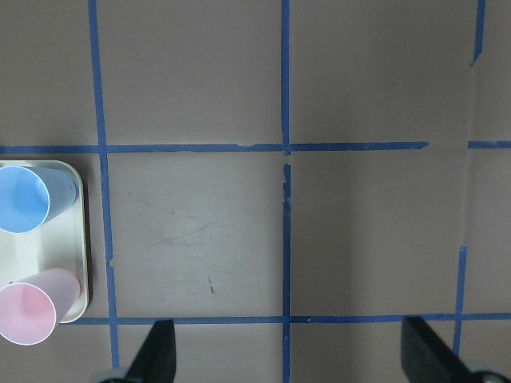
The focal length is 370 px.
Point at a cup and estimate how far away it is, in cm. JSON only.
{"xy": [36, 302], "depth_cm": 48.1}
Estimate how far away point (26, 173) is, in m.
0.45
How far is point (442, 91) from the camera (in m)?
0.47
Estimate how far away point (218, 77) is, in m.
0.47
